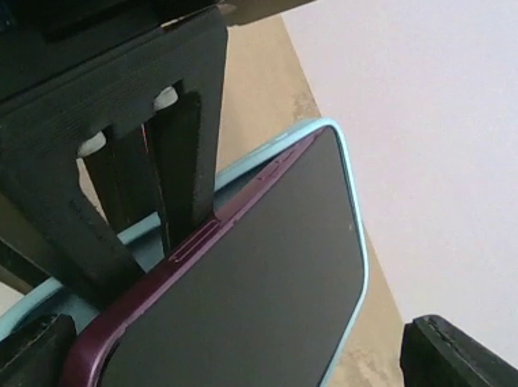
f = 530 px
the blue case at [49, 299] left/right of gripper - Left.
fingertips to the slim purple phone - Left by 0.009 m, down by 0.014 m, forward by 0.004 m.
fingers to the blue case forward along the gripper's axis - 0.010 m.
